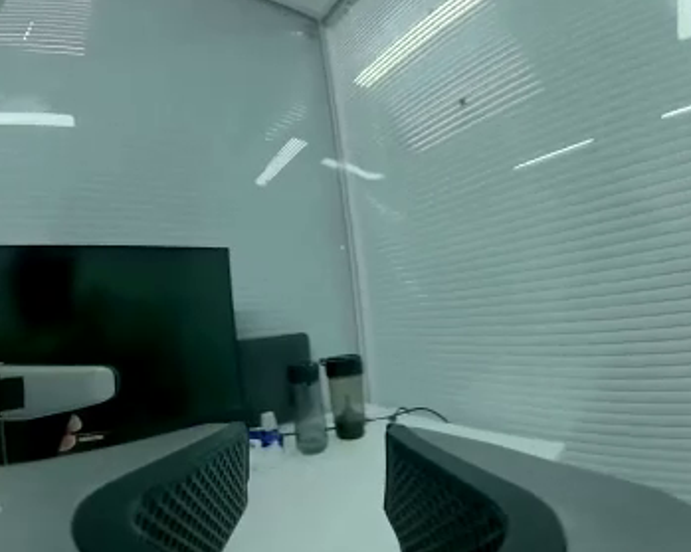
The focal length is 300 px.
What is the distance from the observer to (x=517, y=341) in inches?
24.27

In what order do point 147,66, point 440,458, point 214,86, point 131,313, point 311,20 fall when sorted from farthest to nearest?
1. point 311,20
2. point 214,86
3. point 147,66
4. point 131,313
5. point 440,458

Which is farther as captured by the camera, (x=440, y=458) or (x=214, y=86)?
(x=214, y=86)

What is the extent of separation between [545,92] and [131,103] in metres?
1.036

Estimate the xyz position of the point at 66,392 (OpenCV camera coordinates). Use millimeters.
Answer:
(-162, 69, 124)

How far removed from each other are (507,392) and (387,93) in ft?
3.072

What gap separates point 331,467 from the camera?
52.4cm

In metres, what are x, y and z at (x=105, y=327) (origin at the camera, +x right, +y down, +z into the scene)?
(-0.432, 0.094, 0.439)

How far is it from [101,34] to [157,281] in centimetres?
83.4

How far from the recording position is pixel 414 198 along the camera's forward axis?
33.20 inches

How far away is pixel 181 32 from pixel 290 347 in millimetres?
1091

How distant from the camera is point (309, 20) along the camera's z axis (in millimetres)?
1145

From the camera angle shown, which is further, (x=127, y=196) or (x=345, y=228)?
(x=345, y=228)

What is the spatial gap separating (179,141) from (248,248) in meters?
0.366

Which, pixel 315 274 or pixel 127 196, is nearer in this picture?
pixel 127 196

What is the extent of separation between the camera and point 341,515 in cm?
37.2

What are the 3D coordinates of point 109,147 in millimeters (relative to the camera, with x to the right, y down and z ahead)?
(-596, -338, 597)

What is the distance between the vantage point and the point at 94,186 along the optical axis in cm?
56.7

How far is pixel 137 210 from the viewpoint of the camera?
63.1 cm

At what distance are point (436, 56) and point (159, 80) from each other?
0.816 meters

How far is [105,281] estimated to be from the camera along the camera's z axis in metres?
0.451

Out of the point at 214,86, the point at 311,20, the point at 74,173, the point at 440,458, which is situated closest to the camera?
the point at 440,458

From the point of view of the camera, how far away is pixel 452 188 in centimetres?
74.6
